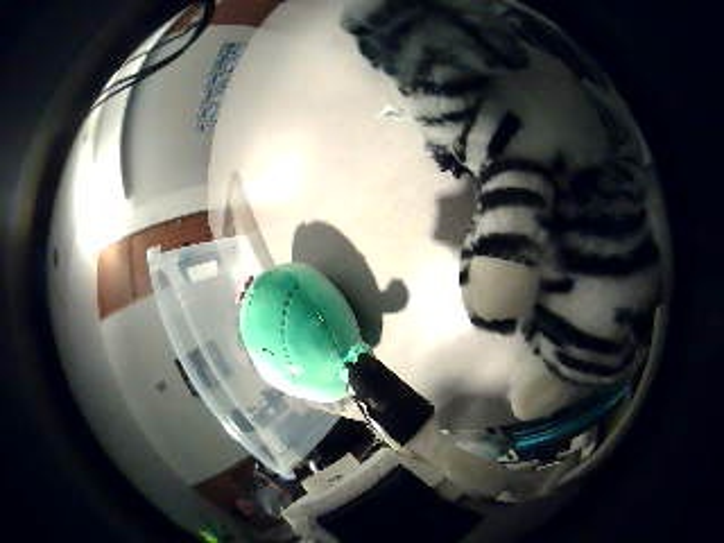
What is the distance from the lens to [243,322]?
115mm

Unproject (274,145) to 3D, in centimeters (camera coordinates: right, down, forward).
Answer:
(-9.7, -14.1, 15.9)

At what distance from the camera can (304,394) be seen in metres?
0.114

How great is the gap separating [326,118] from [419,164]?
3.55 inches

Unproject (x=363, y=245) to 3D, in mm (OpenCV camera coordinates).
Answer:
(3, -17, 131)

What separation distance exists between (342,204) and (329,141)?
0.055 meters

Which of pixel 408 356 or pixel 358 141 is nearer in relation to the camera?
pixel 358 141

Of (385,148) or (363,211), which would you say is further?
(363,211)

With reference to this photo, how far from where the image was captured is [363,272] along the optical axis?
140 millimetres

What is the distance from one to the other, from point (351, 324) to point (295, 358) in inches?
1.83

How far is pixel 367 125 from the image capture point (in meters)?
0.095

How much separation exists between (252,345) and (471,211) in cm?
17.2

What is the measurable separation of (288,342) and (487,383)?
0.156 meters

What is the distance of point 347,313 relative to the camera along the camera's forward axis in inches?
4.87

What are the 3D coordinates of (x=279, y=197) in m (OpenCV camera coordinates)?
(-0.093, -0.082, 0.181)

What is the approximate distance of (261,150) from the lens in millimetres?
178

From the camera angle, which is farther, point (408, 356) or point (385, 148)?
point (408, 356)

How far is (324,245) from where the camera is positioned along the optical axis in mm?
158

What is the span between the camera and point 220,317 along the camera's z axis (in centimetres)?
20.2

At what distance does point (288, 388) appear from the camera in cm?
11.5

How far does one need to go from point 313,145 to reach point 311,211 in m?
0.061
